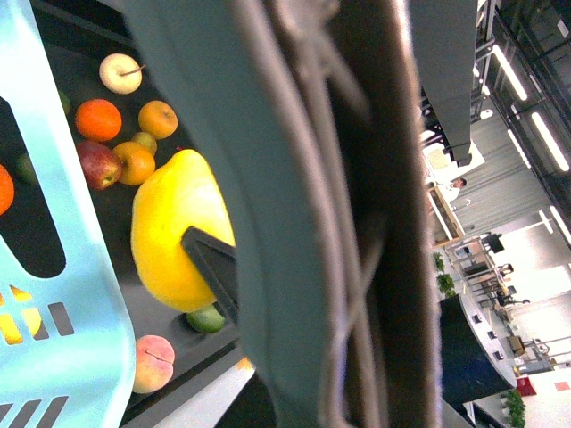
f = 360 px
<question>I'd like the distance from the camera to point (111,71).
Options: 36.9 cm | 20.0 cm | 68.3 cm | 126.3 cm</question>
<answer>68.3 cm</answer>
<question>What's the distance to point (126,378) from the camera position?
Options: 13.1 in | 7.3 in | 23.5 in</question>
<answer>7.3 in</answer>
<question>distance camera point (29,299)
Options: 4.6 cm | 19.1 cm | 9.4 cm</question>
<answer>19.1 cm</answer>
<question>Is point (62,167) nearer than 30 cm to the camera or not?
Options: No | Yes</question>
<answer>Yes</answer>
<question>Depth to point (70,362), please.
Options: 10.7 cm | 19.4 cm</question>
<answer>19.4 cm</answer>
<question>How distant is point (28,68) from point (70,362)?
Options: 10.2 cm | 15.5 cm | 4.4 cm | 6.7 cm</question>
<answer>15.5 cm</answer>
